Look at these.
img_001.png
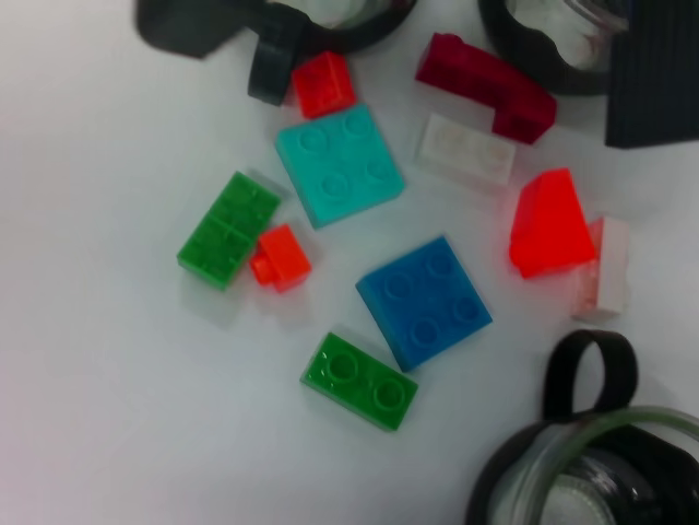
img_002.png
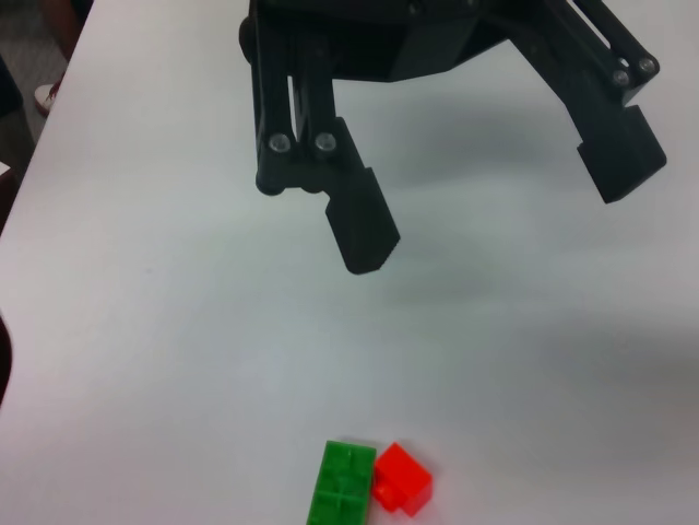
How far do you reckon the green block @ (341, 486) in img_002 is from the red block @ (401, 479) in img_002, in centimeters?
1.8
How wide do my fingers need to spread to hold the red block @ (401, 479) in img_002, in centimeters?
2.0
